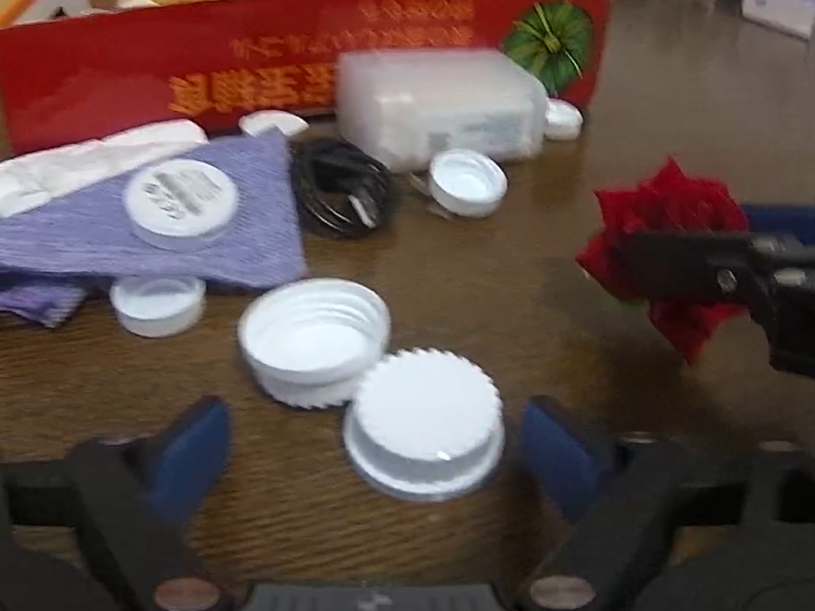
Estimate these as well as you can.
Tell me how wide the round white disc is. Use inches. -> 1.6 in
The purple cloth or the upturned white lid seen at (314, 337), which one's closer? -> the upturned white lid
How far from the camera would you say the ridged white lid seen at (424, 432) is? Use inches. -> 5.9 in
